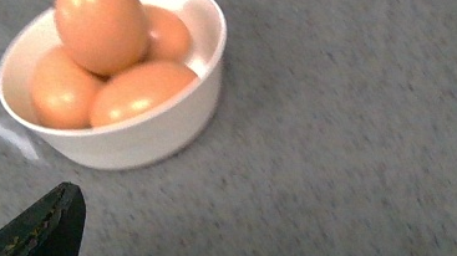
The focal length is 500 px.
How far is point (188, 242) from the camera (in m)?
0.223
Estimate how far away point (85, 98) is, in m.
0.249
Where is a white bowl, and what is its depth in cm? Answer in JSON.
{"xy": [151, 136], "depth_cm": 23.0}
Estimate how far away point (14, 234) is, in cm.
7.9
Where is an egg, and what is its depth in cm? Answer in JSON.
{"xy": [101, 18], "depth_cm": 22.7}
